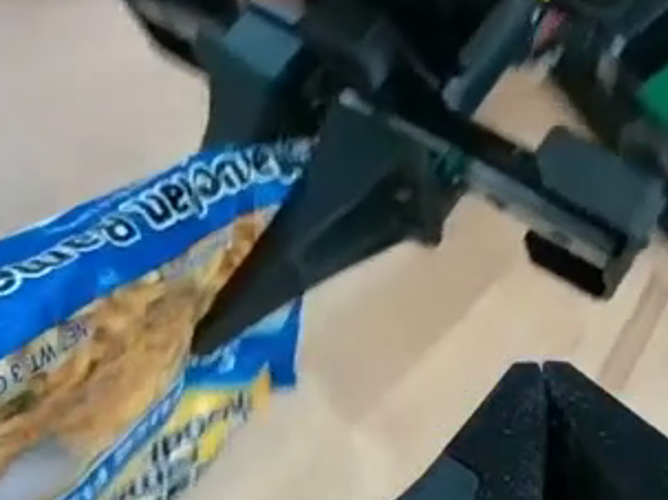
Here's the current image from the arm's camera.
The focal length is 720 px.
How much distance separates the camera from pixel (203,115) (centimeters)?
Pixel (203,115) sits about 37 cm away.
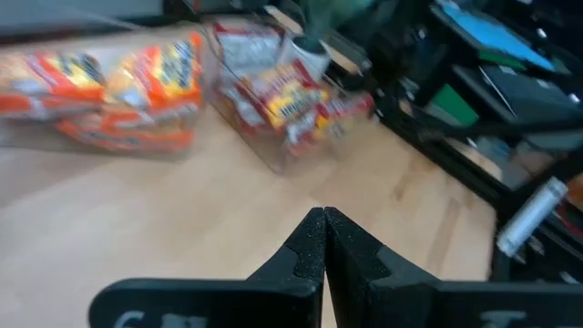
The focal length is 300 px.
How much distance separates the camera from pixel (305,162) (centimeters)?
Pixel (305,162) sits about 48 cm away.
